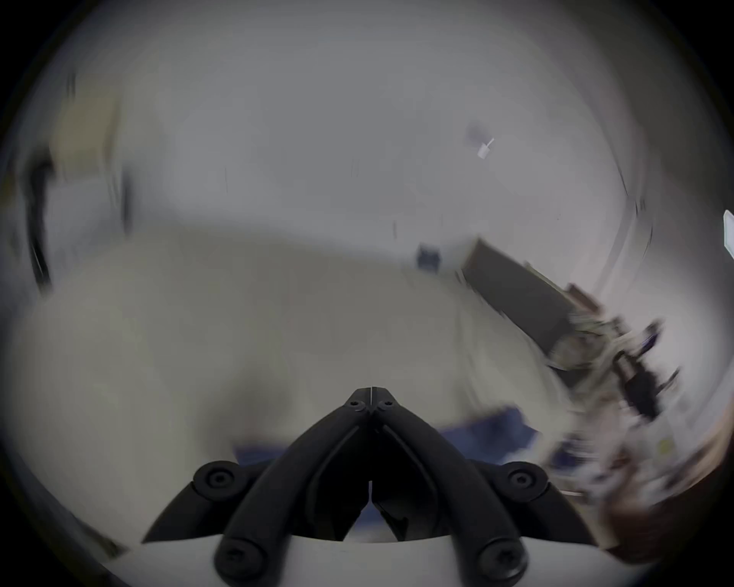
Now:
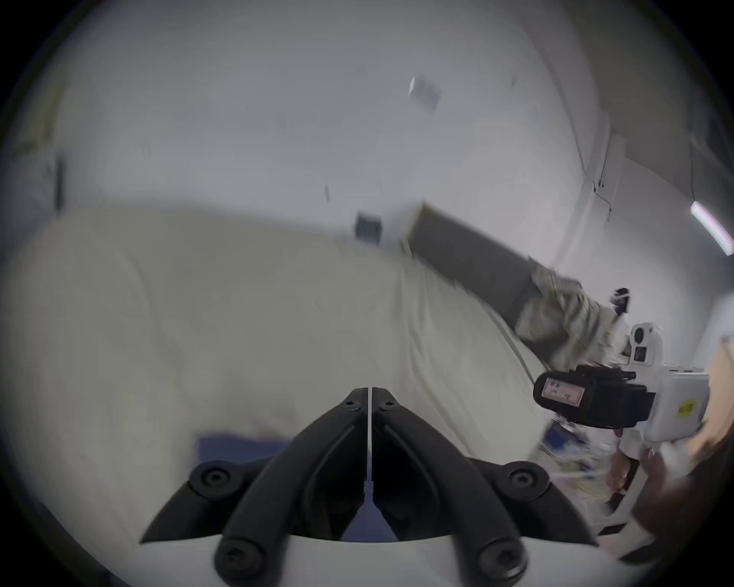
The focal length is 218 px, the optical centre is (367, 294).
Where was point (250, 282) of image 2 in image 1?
[347, 320]
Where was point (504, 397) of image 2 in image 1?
[533, 417]
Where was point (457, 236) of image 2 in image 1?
[506, 270]
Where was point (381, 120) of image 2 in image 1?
[440, 157]
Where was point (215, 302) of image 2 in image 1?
[326, 338]
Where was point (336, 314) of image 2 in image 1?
[414, 347]
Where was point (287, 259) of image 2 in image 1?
[369, 295]
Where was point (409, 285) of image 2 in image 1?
[464, 318]
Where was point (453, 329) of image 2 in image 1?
[499, 359]
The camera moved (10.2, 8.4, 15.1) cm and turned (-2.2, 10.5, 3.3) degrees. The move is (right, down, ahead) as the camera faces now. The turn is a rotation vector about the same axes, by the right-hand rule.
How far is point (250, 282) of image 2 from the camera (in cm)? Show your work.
Match in image 1: (347, 320)
Lens distortion: too large to triangulate
Estimated depth ≈ 45.3 cm
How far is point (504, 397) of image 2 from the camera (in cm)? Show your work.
Match in image 1: (533, 417)
Lens distortion: too large to triangulate
Estimated depth ≈ 44.7 cm
